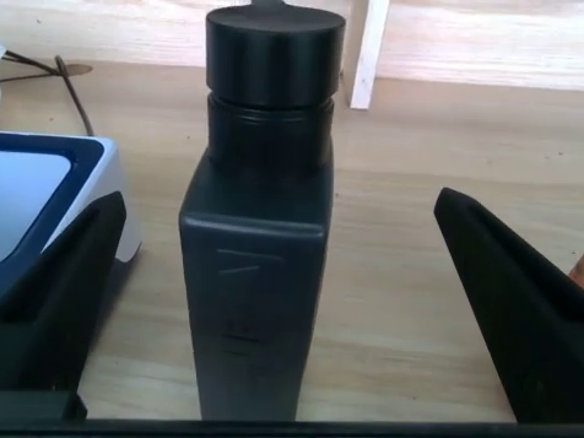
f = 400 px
Operator: Please report the distance between the lens and the spot at pixel column 477, row 61. Use cm.
Robot: 47.0 centimetres
Operator: The spot at pixel column 255, row 383 from the spot at pixel column 287, row 139, distance (cm)?
Robot: 7.5 centimetres
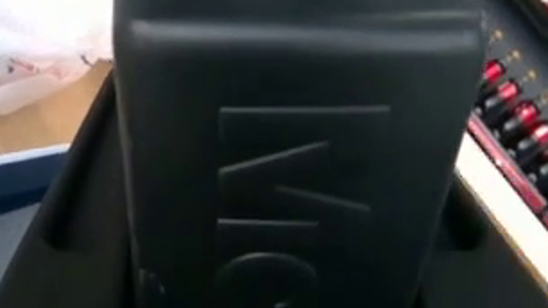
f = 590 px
Operator: Please report the distance between the lens and the spot at pixel column 308, row 201. Use cm.
Robot: 6.5 centimetres
Operator: The spot at pixel column 210, row 269 from the spot at pixel column 219, row 231, distance (cm)?
Robot: 0.6 centimetres
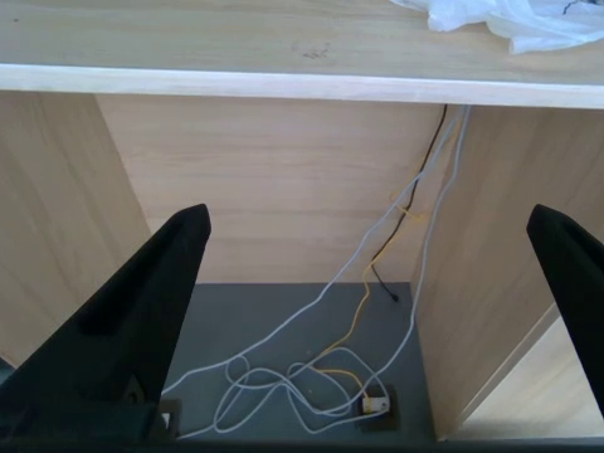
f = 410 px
Operator: Please report the distance between the lens and the spot at pixel column 102, row 43. Use cm.
Robot: 31.3 centimetres
Operator: The spot at pixel column 286, row 33 from the spot at pixel column 487, row 300, distance (cm)?
Robot: 62.6 centimetres
